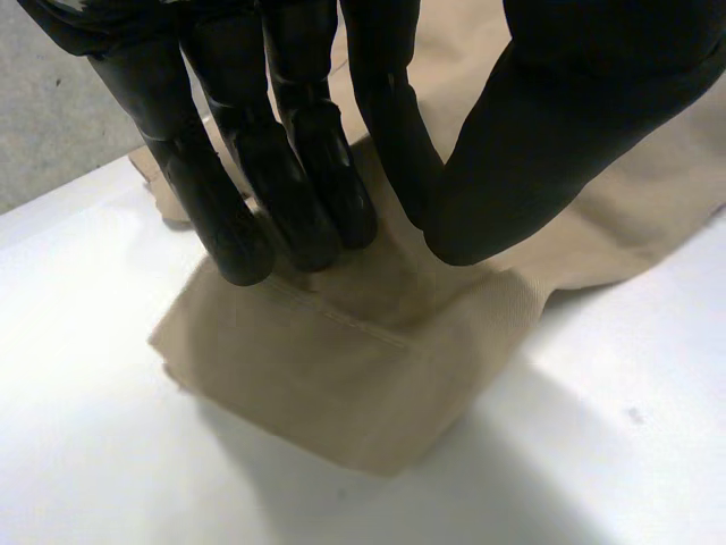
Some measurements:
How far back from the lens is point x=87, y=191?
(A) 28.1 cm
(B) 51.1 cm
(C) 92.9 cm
(B) 51.1 cm

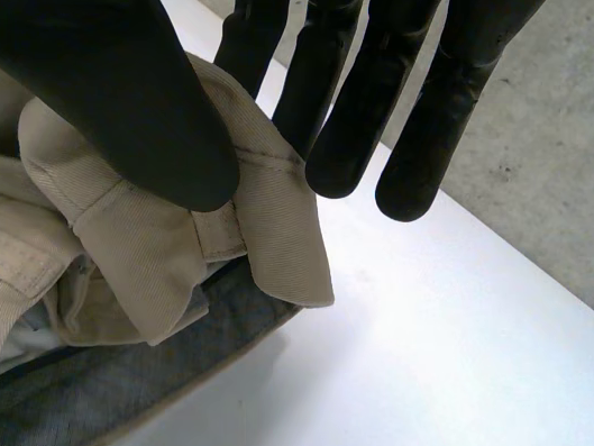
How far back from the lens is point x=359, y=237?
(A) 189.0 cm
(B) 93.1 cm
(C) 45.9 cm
(C) 45.9 cm

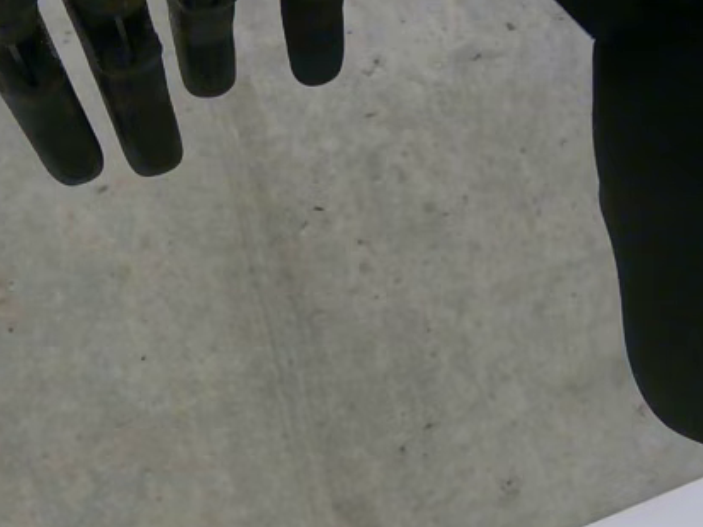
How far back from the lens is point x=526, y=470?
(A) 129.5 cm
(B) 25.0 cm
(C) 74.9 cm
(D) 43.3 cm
(C) 74.9 cm

